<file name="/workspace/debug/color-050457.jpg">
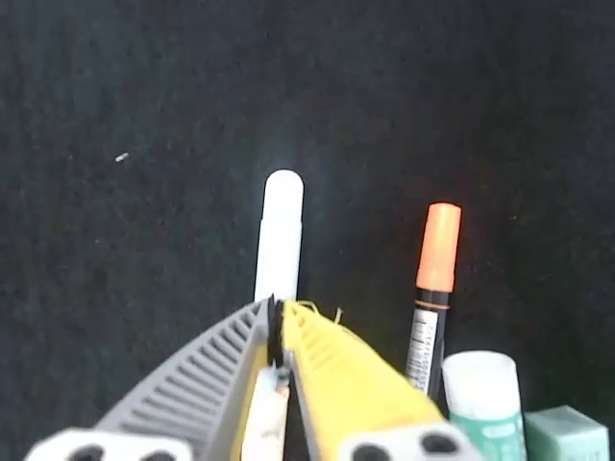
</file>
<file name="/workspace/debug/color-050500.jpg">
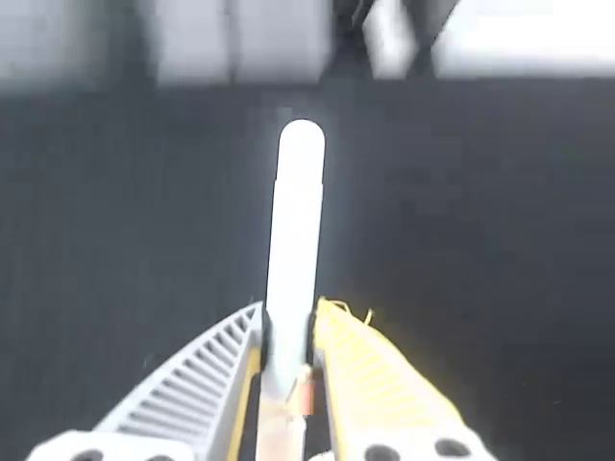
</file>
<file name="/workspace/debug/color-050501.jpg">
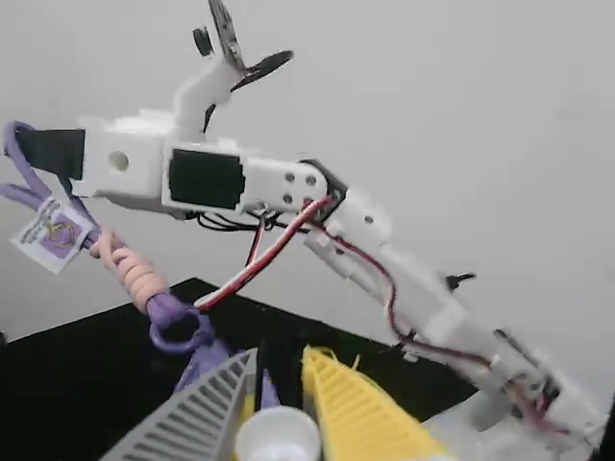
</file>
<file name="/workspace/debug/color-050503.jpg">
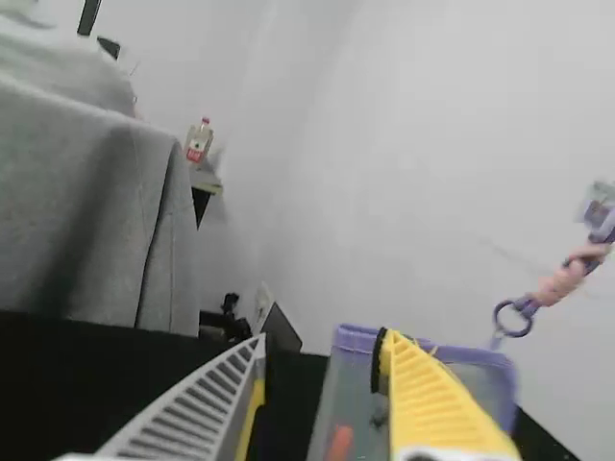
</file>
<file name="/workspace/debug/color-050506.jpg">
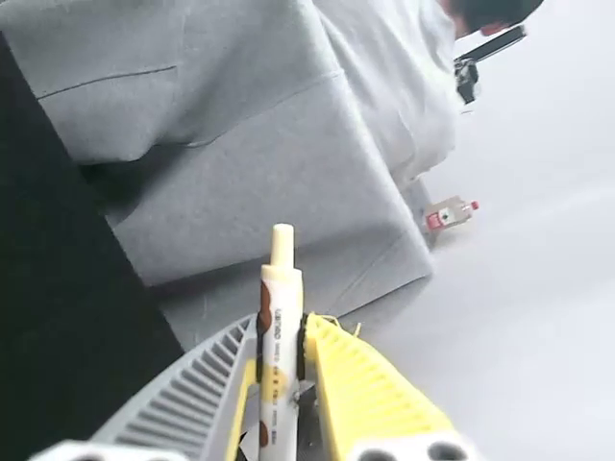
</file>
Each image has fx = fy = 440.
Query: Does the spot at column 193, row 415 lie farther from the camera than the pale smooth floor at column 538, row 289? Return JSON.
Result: {"estimate": false}
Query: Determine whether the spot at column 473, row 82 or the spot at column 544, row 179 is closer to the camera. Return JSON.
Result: {"estimate": "spot at column 473, row 82"}
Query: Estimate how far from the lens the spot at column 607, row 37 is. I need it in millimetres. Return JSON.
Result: {"estimate_mm": 1377}
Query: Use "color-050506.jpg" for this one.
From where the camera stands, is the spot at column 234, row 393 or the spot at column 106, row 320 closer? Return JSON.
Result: {"estimate": "spot at column 234, row 393"}
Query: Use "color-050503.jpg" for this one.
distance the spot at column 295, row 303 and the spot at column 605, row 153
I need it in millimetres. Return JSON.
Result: {"estimate_mm": 1007}
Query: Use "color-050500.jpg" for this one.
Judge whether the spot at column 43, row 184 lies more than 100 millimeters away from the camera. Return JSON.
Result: {"estimate": true}
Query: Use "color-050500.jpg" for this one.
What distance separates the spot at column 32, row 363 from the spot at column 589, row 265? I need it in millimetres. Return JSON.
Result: {"estimate_mm": 406}
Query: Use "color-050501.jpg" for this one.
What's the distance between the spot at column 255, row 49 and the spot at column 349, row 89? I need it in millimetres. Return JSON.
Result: {"estimate_mm": 199}
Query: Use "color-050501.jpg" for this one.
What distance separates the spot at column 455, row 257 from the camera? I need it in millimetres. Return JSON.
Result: {"estimate_mm": 720}
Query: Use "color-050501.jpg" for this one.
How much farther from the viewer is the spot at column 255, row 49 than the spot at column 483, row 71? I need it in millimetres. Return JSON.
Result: {"estimate_mm": 141}
